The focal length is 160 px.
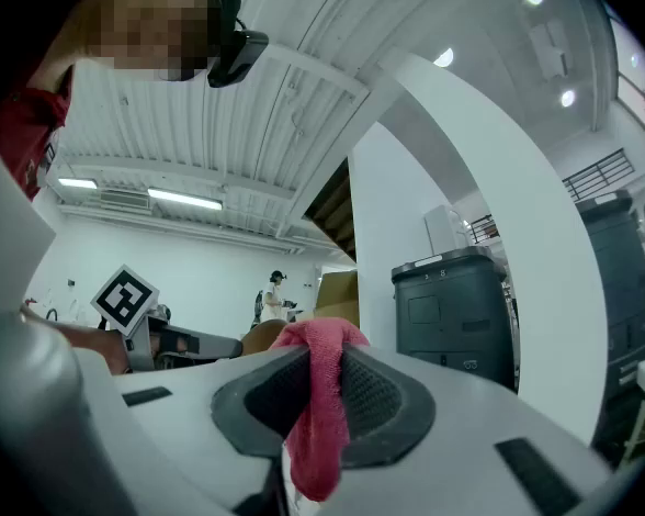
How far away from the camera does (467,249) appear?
22.54 inches

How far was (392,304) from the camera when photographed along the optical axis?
1.089m

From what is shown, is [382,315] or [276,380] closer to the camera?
[276,380]

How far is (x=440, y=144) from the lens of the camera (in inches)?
98.03

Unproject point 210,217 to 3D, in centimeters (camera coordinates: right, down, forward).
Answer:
(-238.3, -85.8, 310.7)

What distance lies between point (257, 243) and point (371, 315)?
10.499 ft

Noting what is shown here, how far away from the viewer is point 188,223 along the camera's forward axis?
9.652 ft

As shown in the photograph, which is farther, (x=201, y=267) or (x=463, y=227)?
(x=201, y=267)

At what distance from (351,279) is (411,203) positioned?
4.453 ft

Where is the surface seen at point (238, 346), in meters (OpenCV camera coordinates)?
(-0.113, 0.117, 0.192)

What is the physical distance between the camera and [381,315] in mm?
1013

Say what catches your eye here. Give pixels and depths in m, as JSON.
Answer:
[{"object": "pink cloth", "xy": [316, 412], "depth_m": 0.087}]

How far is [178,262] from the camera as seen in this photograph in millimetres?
2860

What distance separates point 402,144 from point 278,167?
2.412 meters

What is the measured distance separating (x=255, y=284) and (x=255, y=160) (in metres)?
2.466

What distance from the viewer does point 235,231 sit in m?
3.358

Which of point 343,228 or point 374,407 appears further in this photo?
point 343,228

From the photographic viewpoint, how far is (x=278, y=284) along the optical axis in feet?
9.579
